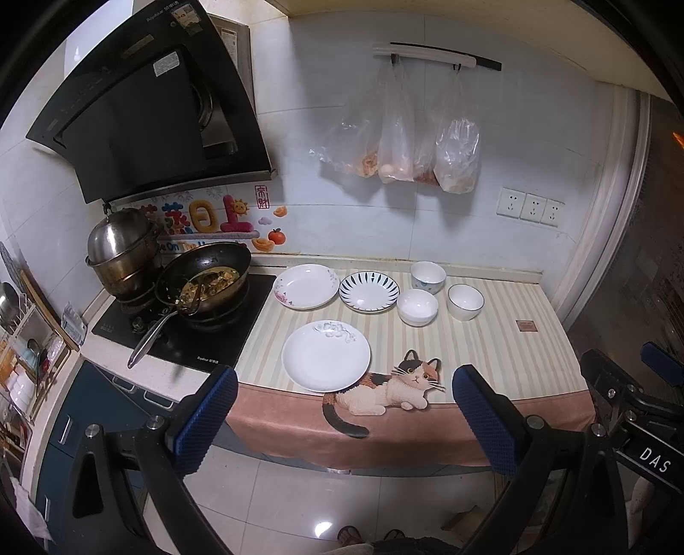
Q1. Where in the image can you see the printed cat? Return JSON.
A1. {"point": [385, 391]}

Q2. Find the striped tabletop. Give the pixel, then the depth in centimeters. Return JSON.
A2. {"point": [492, 342], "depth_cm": 67.5}

